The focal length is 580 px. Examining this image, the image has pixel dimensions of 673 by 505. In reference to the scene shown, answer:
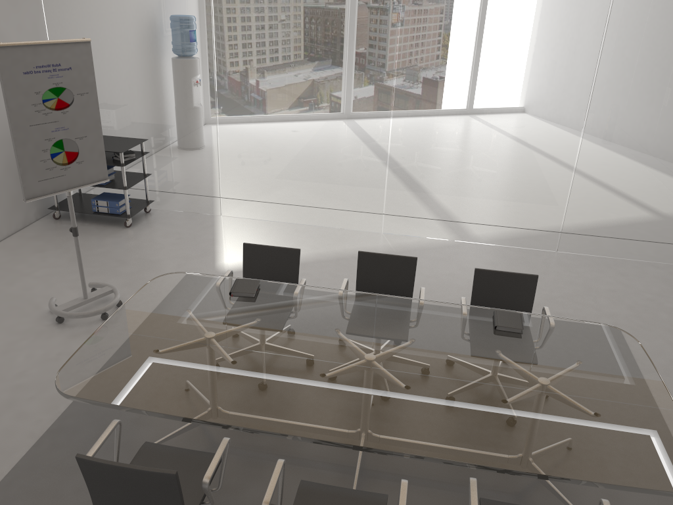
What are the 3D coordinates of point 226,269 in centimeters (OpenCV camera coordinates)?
(-105, 17, 555)

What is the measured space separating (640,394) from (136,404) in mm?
2459

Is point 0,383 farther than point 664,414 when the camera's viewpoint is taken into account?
Yes

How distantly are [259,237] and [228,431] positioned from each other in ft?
9.79

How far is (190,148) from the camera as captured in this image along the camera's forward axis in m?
6.50

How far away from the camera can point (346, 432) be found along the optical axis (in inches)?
102

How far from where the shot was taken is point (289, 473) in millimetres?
3296

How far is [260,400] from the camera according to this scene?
2.77m

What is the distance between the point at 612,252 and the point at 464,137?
78.8 inches

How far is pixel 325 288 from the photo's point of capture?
3.79 metres

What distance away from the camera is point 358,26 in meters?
5.66

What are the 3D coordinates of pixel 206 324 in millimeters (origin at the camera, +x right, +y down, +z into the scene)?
(-748, 412, 3340)

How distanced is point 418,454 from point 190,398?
109cm

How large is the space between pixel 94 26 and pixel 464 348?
5.23m

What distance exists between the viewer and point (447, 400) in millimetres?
2817

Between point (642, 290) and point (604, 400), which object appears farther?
point (642, 290)

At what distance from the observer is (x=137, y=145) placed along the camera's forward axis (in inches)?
260

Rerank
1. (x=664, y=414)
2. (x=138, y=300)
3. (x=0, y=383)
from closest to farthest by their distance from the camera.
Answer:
(x=664, y=414), (x=138, y=300), (x=0, y=383)

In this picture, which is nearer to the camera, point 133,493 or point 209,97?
point 133,493

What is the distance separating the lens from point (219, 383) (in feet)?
9.41

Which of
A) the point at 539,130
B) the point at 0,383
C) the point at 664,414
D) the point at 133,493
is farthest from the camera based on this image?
the point at 539,130

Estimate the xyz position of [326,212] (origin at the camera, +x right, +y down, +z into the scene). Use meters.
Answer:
(-0.11, -0.45, 6.53)

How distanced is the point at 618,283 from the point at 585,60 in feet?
7.02
